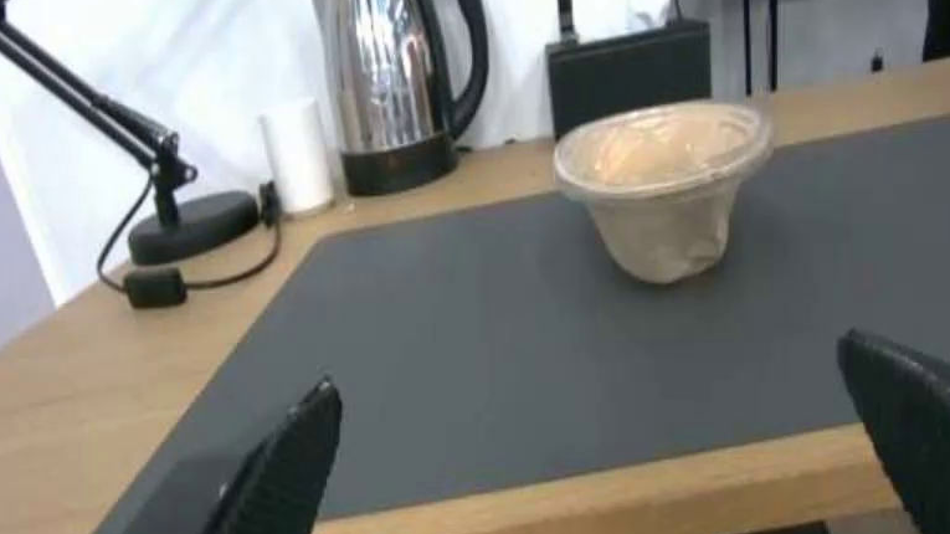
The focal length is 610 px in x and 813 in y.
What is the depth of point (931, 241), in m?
0.390
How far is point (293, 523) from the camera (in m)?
0.100
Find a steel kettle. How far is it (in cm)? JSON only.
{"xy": [400, 122], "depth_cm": 72.7}
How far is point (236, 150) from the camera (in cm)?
89.4
